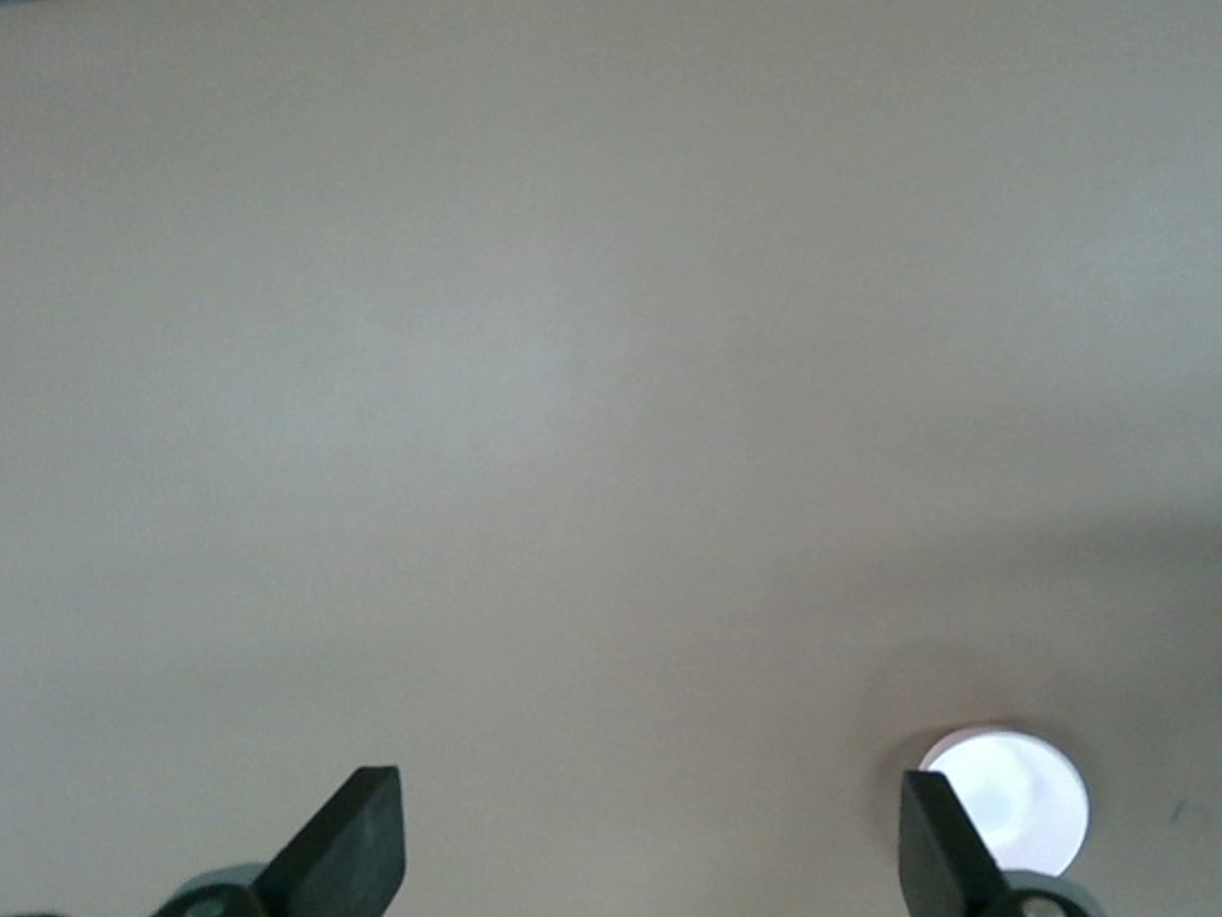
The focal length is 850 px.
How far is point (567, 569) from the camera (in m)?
0.607
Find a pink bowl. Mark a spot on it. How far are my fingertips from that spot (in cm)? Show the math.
Where the fingertips would meet: pixel (650, 820), depth ≈ 16.4 cm
Pink bowl: pixel (1007, 793), depth ≈ 60.0 cm
Ahead = object depth - fingertip depth = 60.0 - 16.4 = 43.6 cm
Right of the fingertips ≈ 22.7 cm
Down from the fingertips ≈ 14.6 cm
Distance = √(ahead² + right² + down²) = √(43.6² + 22.7² + 14.6²) = 51.3 cm
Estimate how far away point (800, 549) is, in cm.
59.4
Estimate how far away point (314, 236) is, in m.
0.587
